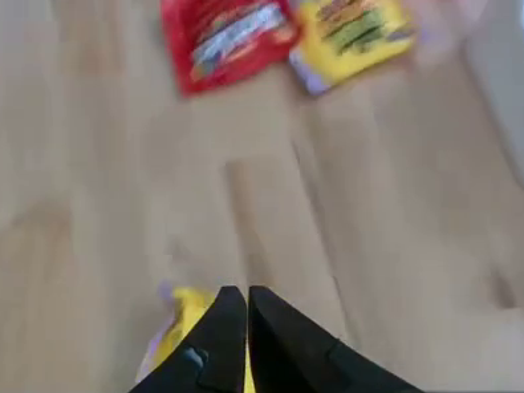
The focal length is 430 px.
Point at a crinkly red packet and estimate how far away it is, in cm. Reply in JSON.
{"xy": [231, 35], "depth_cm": 25.6}
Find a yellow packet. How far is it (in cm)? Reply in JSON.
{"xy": [357, 31], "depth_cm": 25.5}
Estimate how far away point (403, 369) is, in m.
0.209
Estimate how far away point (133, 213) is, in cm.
23.9
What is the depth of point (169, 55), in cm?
27.1
